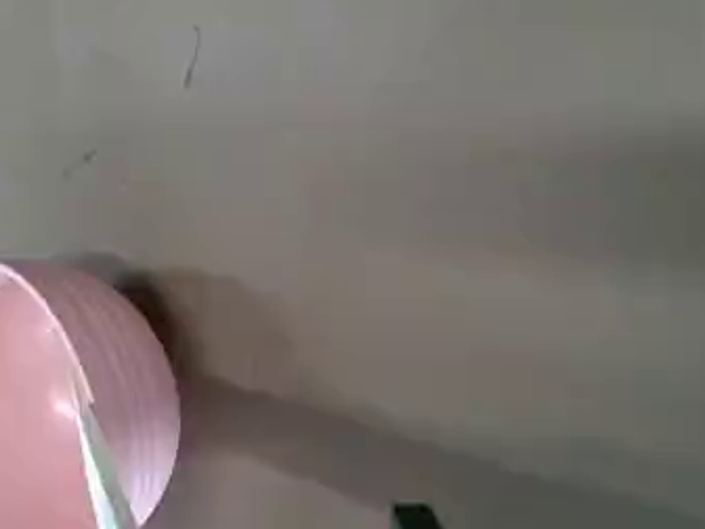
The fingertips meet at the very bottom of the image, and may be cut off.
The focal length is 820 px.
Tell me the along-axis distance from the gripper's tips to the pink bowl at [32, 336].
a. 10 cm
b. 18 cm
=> b
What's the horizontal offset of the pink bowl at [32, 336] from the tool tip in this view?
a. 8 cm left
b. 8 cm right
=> a
